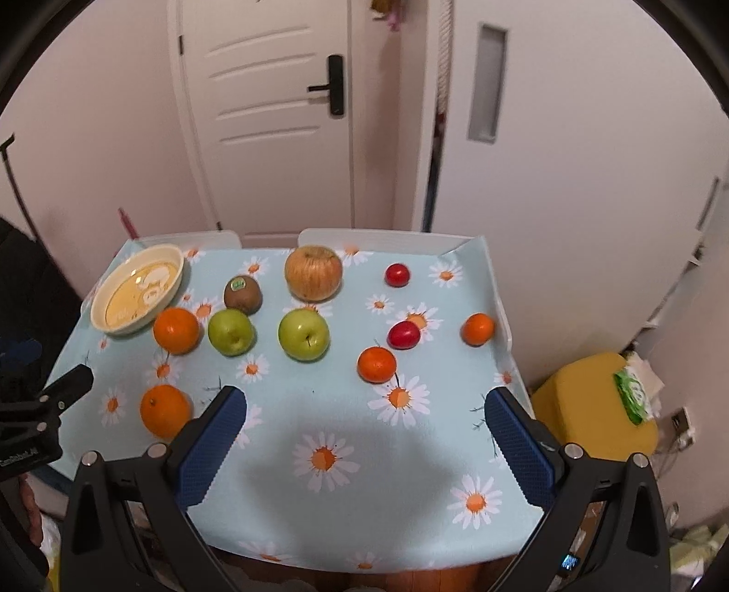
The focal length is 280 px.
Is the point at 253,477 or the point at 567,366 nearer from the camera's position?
the point at 253,477

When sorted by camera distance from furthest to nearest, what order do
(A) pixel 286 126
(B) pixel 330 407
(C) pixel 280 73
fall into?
1. (A) pixel 286 126
2. (C) pixel 280 73
3. (B) pixel 330 407

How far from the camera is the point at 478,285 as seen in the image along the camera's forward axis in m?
0.348

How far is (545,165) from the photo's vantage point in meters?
0.365

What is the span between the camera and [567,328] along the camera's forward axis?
2.182 feet

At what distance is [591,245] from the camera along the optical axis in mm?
463

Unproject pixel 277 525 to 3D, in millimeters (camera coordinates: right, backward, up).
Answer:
(-75, -173, -195)

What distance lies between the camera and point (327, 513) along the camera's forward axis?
0.185m

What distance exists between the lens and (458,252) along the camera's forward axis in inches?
15.79

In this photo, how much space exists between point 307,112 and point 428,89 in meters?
0.890

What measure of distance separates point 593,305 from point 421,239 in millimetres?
594

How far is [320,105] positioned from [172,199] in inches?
30.96

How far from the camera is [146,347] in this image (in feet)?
0.987

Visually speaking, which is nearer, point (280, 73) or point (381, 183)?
point (280, 73)

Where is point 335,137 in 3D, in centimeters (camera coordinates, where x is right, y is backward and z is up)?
(-12.0, -106.8, 67.6)

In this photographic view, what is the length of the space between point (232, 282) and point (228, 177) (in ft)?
3.796

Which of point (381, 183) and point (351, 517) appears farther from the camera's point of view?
point (381, 183)

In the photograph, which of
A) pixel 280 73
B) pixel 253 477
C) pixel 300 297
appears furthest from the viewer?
pixel 280 73

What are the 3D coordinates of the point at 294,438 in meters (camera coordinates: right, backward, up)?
(-0.066, -0.235, -0.133)

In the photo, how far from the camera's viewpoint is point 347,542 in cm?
16.6

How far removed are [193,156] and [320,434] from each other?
56.47 inches

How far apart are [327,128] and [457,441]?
119.2 centimetres

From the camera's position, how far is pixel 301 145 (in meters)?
1.094
